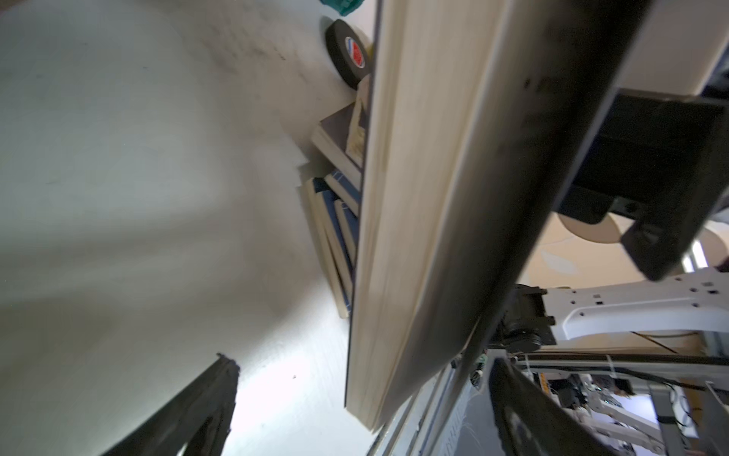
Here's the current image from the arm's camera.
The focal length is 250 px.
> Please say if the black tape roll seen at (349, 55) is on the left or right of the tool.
Left
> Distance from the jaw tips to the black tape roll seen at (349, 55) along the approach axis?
35.5cm
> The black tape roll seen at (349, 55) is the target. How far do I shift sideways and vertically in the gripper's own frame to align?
Left 1.9cm, up 12.8cm
